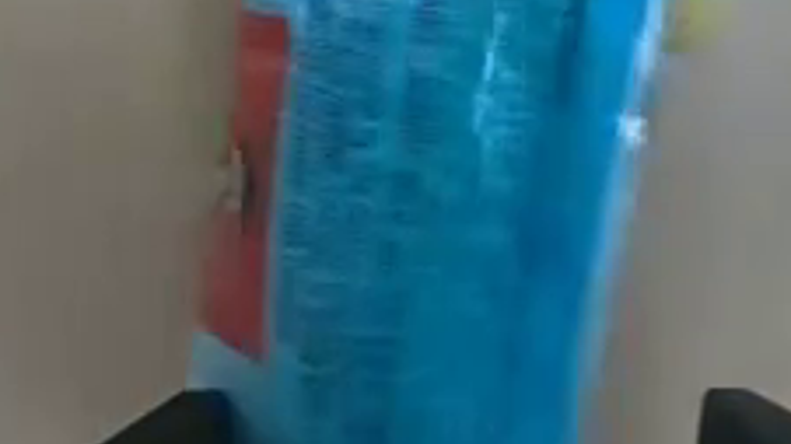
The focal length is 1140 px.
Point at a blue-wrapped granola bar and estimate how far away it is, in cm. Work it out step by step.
Position in the image: (425, 201)
Endpoints: (196, 355), (583, 389)
Size in the image = √((583 - 196)² + (389 - 355)²) = 388 px
Real size ≈ 3.5 cm
Distance = focal length × real size / size in the image = 1140 × 3.5 / 388 = 10.3 cm
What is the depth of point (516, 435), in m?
0.099
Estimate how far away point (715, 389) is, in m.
0.115
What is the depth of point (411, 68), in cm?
9.5
